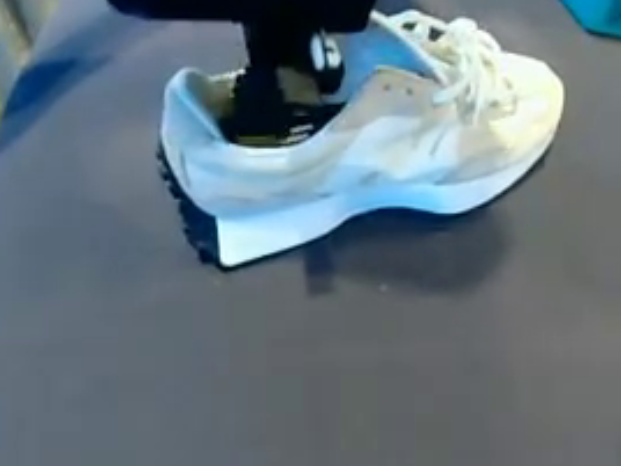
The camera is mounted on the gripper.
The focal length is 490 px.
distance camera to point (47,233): 14.0 inches
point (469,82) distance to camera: 11.0 inches
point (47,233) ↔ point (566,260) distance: 15.4 inches
